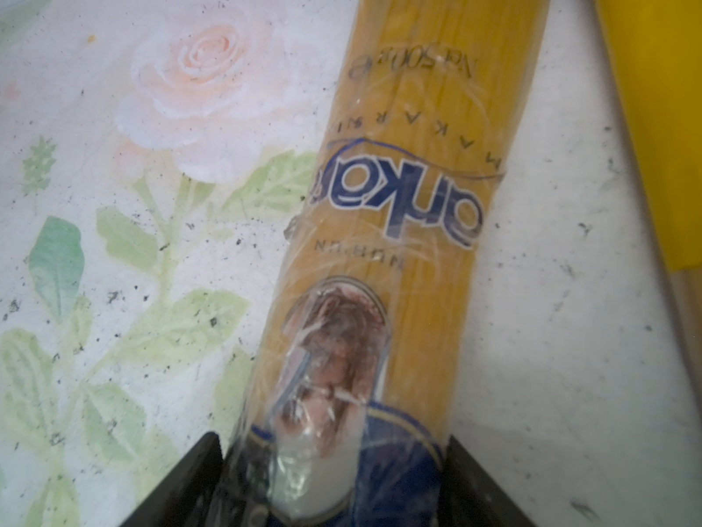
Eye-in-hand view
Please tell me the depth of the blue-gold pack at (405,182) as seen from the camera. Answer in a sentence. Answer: The blue-gold pack at (405,182) sits 0.083 meters from the camera.
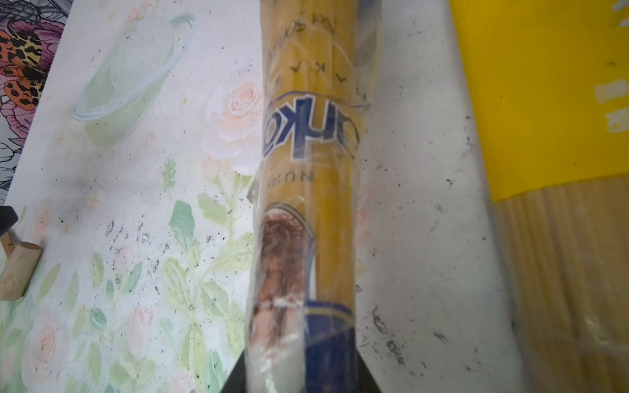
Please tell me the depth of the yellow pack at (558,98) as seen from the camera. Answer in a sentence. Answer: The yellow pack at (558,98) sits 0.119 meters from the camera.
